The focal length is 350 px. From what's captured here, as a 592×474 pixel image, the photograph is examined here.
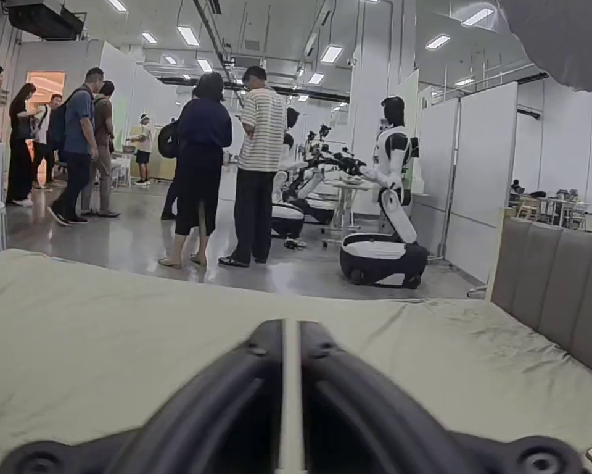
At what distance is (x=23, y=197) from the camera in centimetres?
389.3

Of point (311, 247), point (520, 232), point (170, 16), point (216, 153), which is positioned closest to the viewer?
point (520, 232)

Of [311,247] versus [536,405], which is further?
[311,247]

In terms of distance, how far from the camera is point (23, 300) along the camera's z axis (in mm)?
806

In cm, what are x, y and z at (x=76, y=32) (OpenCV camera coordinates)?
(-477.1, -418.5, 564.2)

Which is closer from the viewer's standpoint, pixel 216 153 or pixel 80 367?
pixel 80 367

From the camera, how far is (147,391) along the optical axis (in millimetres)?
611

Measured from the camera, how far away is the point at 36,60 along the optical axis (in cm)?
567.3

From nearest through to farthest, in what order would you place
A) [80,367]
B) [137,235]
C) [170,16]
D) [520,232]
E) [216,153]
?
[80,367]
[520,232]
[216,153]
[137,235]
[170,16]

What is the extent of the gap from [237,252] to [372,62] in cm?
489.5

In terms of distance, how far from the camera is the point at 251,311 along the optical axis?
1080 millimetres

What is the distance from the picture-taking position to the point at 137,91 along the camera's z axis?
7331 mm

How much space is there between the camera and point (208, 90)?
8.412 feet

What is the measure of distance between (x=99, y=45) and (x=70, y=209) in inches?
187.34

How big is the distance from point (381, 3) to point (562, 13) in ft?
19.884

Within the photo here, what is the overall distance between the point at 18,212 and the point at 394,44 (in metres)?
6.808

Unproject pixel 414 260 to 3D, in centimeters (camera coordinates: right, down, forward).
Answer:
(95.3, 21.1, 276.1)

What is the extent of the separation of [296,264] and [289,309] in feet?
7.020

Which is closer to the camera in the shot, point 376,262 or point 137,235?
point 376,262

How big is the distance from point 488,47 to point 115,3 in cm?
973.5

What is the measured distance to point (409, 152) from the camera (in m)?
2.667

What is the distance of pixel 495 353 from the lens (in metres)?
0.882

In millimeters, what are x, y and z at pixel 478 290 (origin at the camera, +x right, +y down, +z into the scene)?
(1540, 498, 2734)
